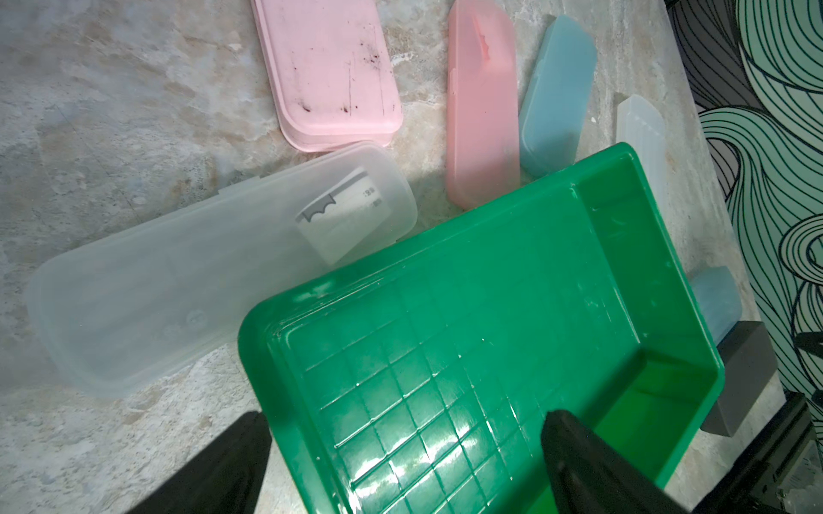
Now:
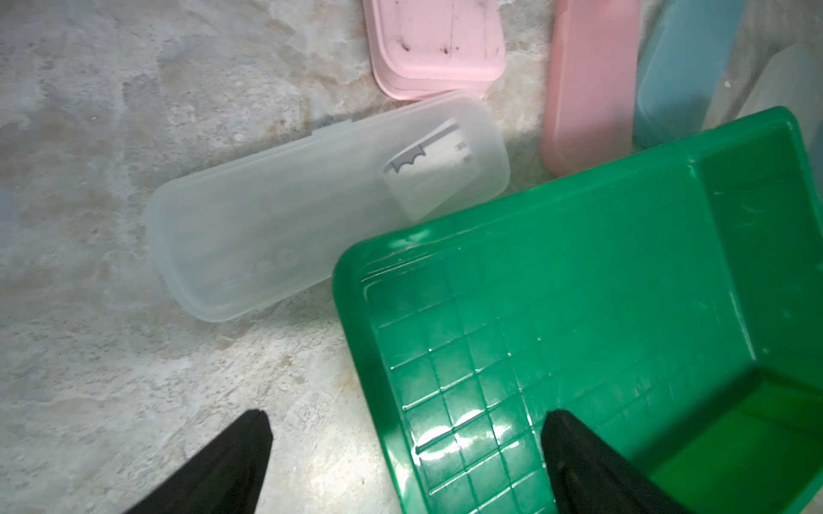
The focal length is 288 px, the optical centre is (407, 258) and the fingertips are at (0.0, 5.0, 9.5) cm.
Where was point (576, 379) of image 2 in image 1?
[497, 387]
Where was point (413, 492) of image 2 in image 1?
out of view
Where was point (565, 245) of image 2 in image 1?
[473, 270]
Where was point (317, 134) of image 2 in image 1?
[225, 193]
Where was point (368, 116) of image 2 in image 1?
[278, 170]
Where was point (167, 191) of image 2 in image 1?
[54, 265]
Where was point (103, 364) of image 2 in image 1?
out of view
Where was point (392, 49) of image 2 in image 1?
[294, 111]
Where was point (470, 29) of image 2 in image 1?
[367, 89]
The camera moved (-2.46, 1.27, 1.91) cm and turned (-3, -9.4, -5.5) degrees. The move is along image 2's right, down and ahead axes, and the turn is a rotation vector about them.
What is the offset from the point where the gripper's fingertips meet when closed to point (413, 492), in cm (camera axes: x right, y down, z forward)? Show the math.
Same point in image 1: out of view, so can't triangulate
Depth ≈ 14.5 cm
Right of the camera ≈ 0.3 cm
Down from the camera ≈ 11.0 cm
Offset = (right, down, depth) - fingertips = (0.3, 11.0, 14.5) - (0.0, 5.0, 9.5) = (0.3, 6.0, 5.0) cm
If I closed now, would that point be between the fingertips? no
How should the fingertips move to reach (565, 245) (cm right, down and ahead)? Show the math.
Same point in image 1: (473, 270)
Lens distortion: small
With the camera's turn undone = (473, 270) rotated by (3, 9.4, 5.5) degrees = (524, 264)
Disparity in x = 524 - 565 = -41 px
Pixels from centre = 524 - 407 = 117 px
Depth = (focal length * move right - pixels from centre * move ahead) / disparity = (288 * (-2.46) - 117 * 1.91) / (-41) = (-708.48 - 223.47) / (-41) = -931.95 / (-41) = 22.7 cm
Right of the camera = (x - centre x) * depth / focal length = (565 - 407) * 22.7 / 288 = 12.5 cm
Down from the camera = (y - centre y) * depth / focal length = (245 - 258) * 22.7 / 288 = -1.0 cm
Offset = (right, down, depth) - fingertips = (12.5, -1.0, 22.7) - (0.0, 5.0, 9.5) = (12.5, -6.0, 13.2) cm
If I closed now, would that point be between the fingertips? no
